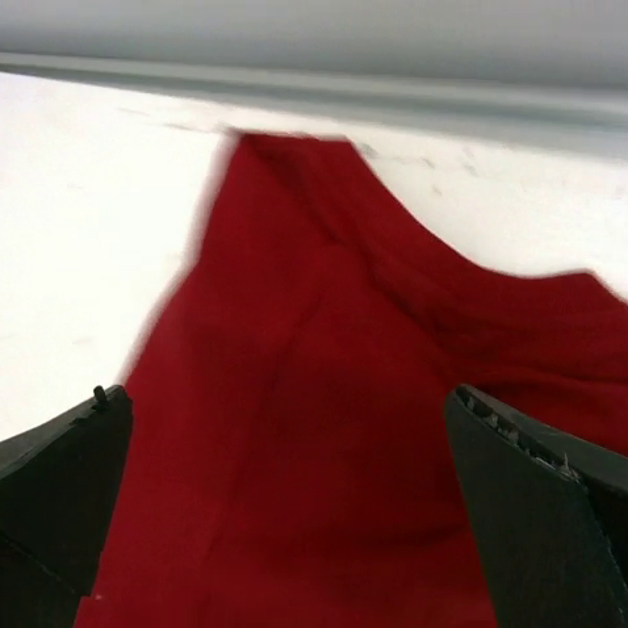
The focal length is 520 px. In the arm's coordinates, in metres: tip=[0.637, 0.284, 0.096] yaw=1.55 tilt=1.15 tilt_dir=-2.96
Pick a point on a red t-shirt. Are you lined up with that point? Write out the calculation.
Red t-shirt: pixel (367, 457)
Where the gripper would land, going straight down: (372, 416)
Error right in the image ≈ -0.004 m
Error up in the image ≈ -0.017 m
Image right, in the arm's axes = (cos(yaw), sin(yaw)) = (cos(1.55), sin(1.55)) = (0.021, 1.000)
Image up, in the arm's axes = (-sin(yaw), cos(yaw)) = (-1.000, 0.021)
Move = error right × image right + error up × image up = -0.004 × (0.021, 1.000) + (-0.017) × (-1.000, 0.021) = (0.017, -0.004) m
Target = tip + move = (0.637, 0.284) + (0.017, -0.004) = (0.654, 0.280) m
Distance to move = √(0.017² + (-0.004)²) = 0.017 m
Lined up (within 0.02 m)? 0.017 < 0.02, so yes
